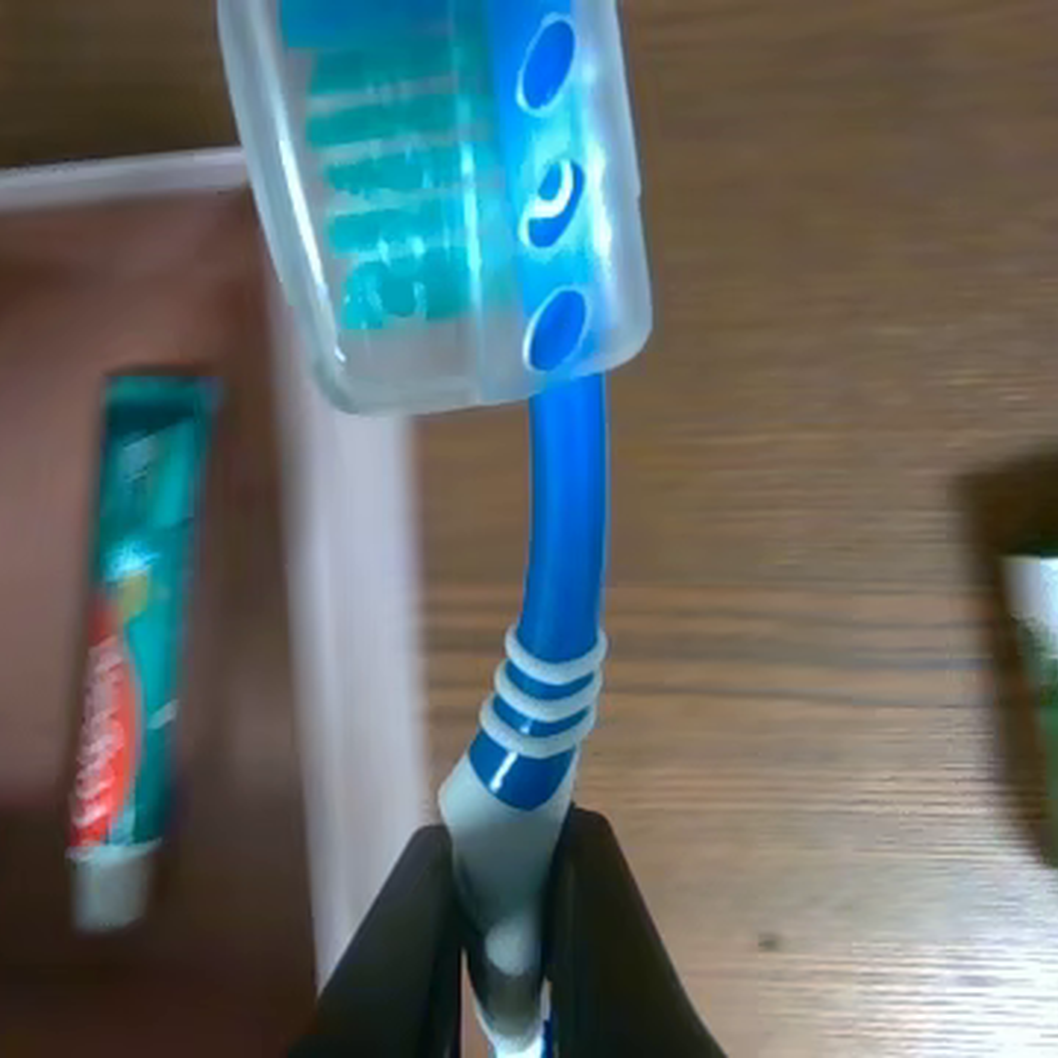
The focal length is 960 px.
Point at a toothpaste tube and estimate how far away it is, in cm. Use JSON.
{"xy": [160, 409], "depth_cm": 25.0}
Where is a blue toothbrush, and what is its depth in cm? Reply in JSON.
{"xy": [512, 201], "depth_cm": 6.3}
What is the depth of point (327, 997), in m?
0.063
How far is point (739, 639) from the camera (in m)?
0.244
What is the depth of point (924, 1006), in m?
0.242
